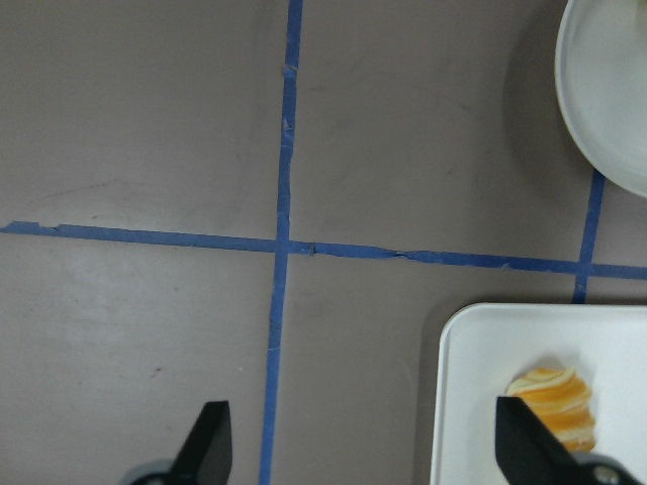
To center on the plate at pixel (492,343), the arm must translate right.
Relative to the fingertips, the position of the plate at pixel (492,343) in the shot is higher.
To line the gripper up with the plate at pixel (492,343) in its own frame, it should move 5 inches to the right and 2 inches down.
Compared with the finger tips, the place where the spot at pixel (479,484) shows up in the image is lower.
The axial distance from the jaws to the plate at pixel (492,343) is 8 inches.
